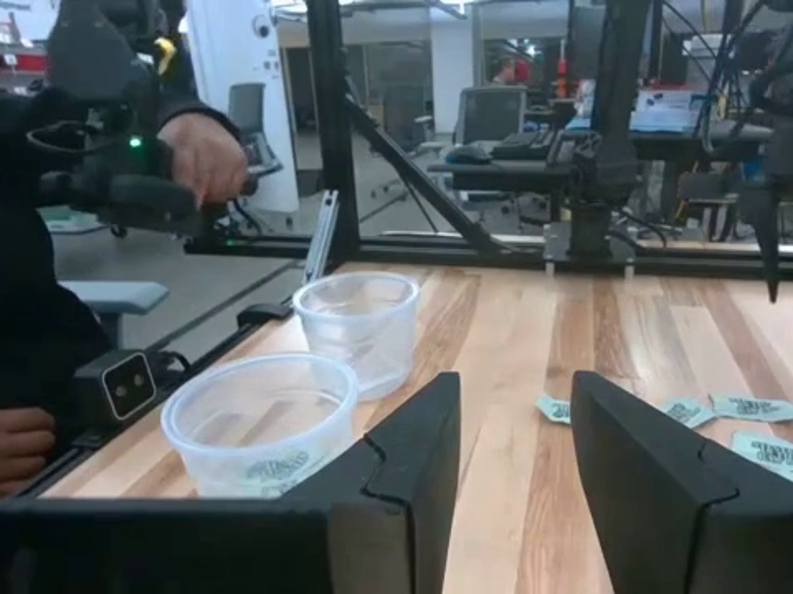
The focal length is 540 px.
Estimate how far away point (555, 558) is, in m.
0.300
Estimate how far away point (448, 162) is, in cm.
129.9
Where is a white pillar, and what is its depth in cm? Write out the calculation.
Location: (455, 35)
Opposite edges: (433, 70), (474, 70)
Span in pixels = 474 − 433 = 41 px
True span ≈ 30.8 cm
Distance = focal length × true span / span in pixels = 540 × 30.8 / 41 = 405.7 cm
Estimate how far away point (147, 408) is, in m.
0.439
